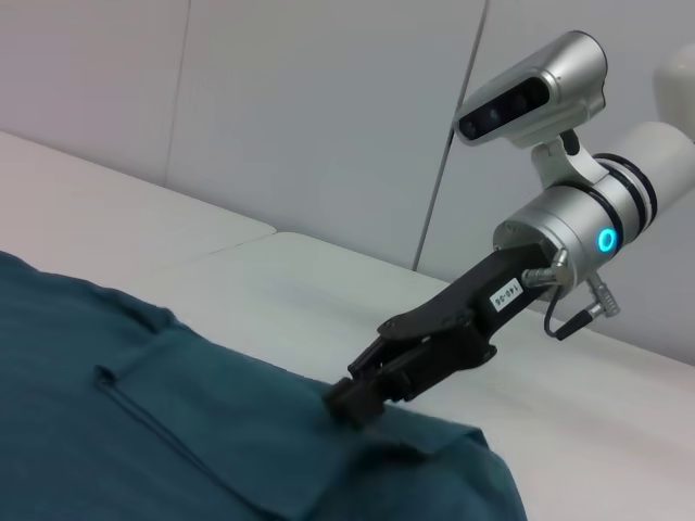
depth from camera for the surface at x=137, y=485 33.8 cm
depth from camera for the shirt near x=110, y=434 37.1 cm
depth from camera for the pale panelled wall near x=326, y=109 85.0 cm
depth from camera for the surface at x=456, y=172 81.2 cm
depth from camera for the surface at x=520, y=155 78.3 cm
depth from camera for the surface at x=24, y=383 40.0 cm
